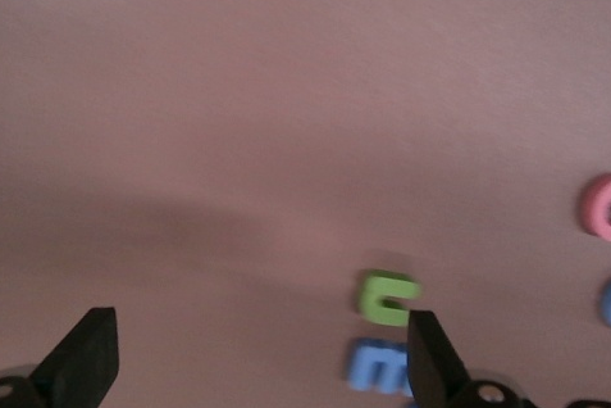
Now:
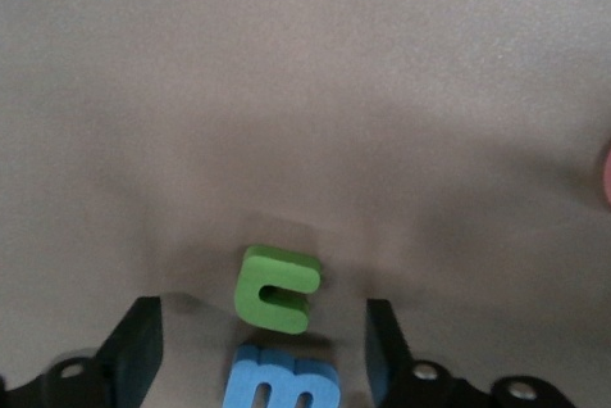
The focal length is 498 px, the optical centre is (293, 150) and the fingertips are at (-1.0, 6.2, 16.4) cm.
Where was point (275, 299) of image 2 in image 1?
[389, 304]
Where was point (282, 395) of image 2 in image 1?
[390, 369]
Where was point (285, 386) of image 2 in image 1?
[391, 363]
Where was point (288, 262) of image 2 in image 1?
[398, 279]
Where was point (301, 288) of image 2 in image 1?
[407, 296]
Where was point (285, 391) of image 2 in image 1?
[391, 366]
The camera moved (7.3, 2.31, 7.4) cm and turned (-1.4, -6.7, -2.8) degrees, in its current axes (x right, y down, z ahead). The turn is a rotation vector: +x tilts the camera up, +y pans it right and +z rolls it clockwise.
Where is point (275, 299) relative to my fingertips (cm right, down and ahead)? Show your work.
In image 1: (389, 304)
Lens distortion: small
Corrected for the turn = (389, 304) rotated by (1.4, 6.7, 2.8) degrees = (442, 301)
Shift in x = 442 - 275 = 167 px
Pixels from centre = 442 - 293 = 149 px
Depth = (focal length * move right - pixels from centre * move ahead) / shift = (498 * 7.3 - 149 * 7.4) / 167 = (3635.4 - 1102.6) / 167 = 2532.8 / 167 = 15.2 cm
Right of the camera = (x - centre x) * depth / focal length = (275 - 293) * 15.2 / 498 = -0.5 cm
Down from the camera = (y - centre y) * depth / focal length = (299 - 150) * 15.2 / 498 = 4.5 cm
Offset = (right, down, depth) - fingertips = (-0.5, 4.5, 15.2) - (-1.0, 6.2, 16.4) = (0.5, -1.7, -1.2) cm
Between the fingers? maybe
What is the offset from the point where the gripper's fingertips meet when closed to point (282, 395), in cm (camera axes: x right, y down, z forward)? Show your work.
In image 1: (390, 369)
Lens distortion: small
Corrected for the turn = (390, 369) rotated by (1.4, 6.7, 2.8) degrees = (440, 367)
Shift in x = 440 - 282 = 158 px
Pixels from centre = 440 - 293 = 147 px
Depth = (focal length * move right - pixels from centre * move ahead) / shift = (498 * 7.3 - 147 * 7.4) / 158 = (3635.4 - 1087.8) / 158 = 2547.6 / 158 = 16.1 cm
Right of the camera = (x - centre x) * depth / focal length = (282 - 293) * 16.1 / 498 = -0.4 cm
Down from the camera = (y - centre y) * depth / focal length = (395 - 150) * 16.1 / 498 = 7.9 cm
Offset = (right, down, depth) - fingertips = (-0.4, 7.9, 16.1) - (-1.0, 6.2, 16.4) = (0.6, 1.7, -0.3) cm
Between the fingers? maybe
